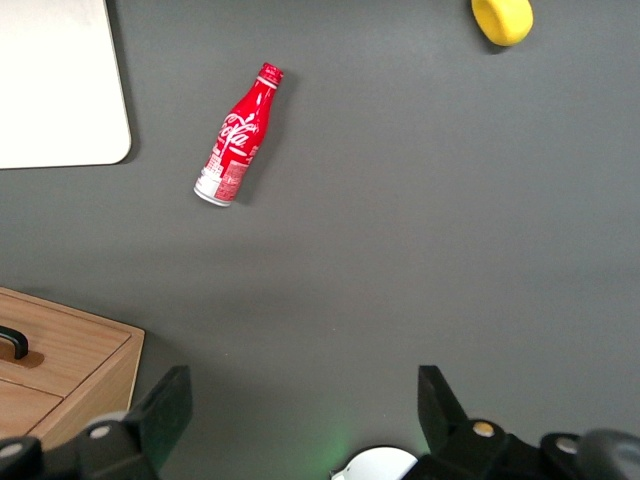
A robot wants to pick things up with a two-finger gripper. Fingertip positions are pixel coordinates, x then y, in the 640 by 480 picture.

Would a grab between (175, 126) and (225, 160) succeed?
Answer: No

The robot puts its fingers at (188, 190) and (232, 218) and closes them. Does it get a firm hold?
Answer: No

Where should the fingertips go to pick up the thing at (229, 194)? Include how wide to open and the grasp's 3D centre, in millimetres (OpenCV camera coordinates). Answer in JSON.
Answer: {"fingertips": [[219, 121], [268, 149]], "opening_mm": 71, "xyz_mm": [-105, -136, 500]}

